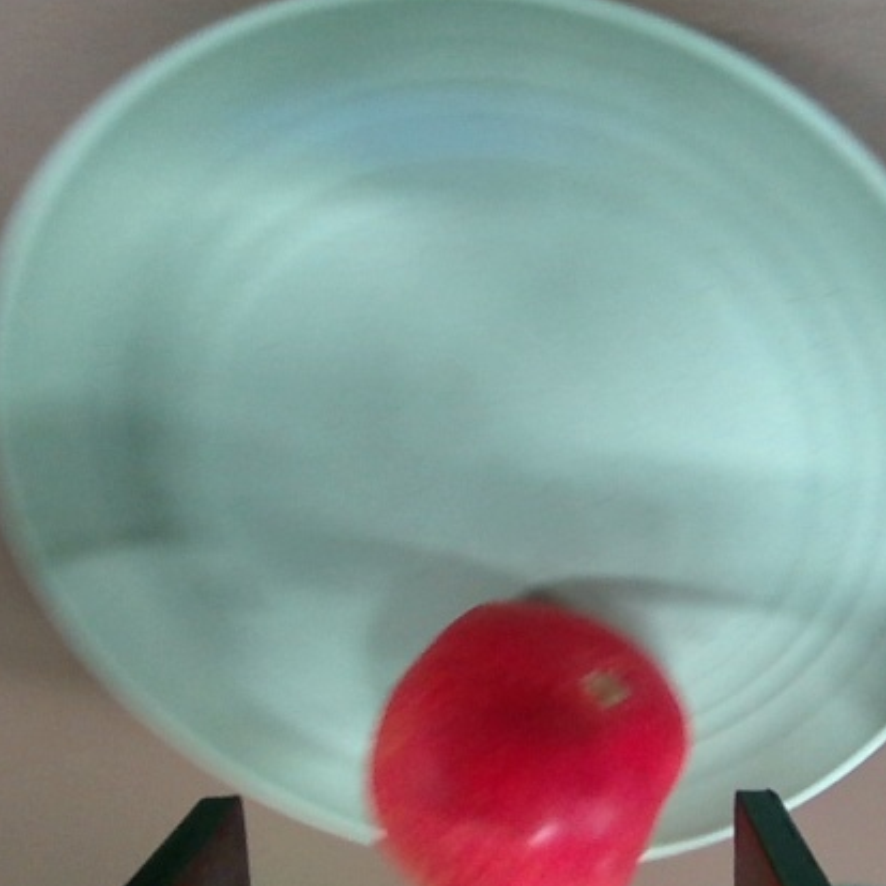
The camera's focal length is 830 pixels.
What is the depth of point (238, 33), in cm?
14.9
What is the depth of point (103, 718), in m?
0.273
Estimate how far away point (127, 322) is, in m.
0.188
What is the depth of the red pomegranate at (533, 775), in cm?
17.6
